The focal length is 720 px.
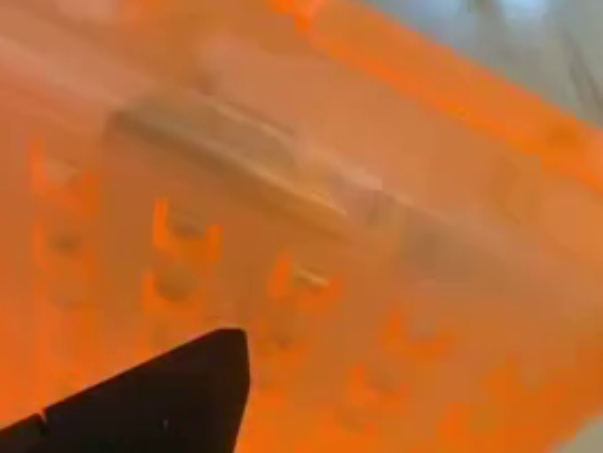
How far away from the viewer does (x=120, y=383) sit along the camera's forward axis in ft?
0.287

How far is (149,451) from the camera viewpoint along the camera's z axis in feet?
0.267

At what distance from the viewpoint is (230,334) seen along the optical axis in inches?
4.14

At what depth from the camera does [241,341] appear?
10.7cm

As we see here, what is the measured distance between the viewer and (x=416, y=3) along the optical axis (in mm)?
414

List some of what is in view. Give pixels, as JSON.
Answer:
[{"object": "lid", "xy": [191, 257]}]
